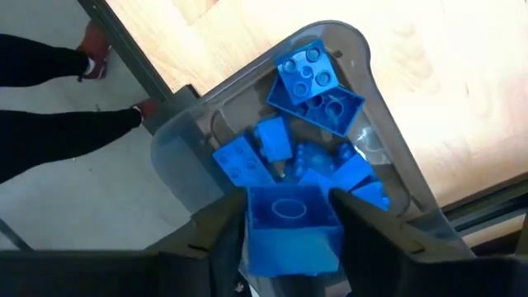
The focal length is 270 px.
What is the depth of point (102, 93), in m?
1.064
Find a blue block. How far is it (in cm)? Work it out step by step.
Location: (289, 227)
Edges: (249, 230), (342, 227)
Apparent span = √((342 − 249)² + (230 − 227)²) = 93 px
True span ≈ 2.9 cm
Distance from the camera = focal length × true span ÷ apparent span = 270 × 2.9 ÷ 93 = 8.4 cm
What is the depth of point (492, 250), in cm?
21.8
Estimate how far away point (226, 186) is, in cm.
23.2
